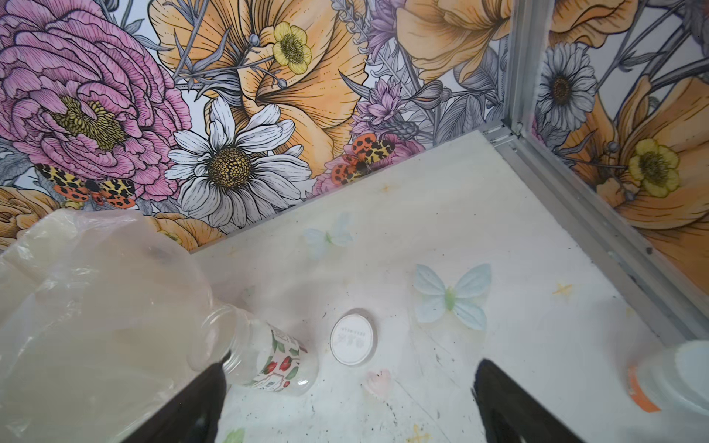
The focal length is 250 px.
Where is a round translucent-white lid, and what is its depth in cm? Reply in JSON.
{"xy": [353, 334], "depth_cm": 34.7}
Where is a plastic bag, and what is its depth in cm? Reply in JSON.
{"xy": [107, 302], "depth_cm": 21.4}
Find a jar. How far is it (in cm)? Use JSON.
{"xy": [267, 362], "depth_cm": 26.3}
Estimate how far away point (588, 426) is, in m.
0.229
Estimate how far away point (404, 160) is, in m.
0.549
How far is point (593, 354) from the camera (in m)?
0.254
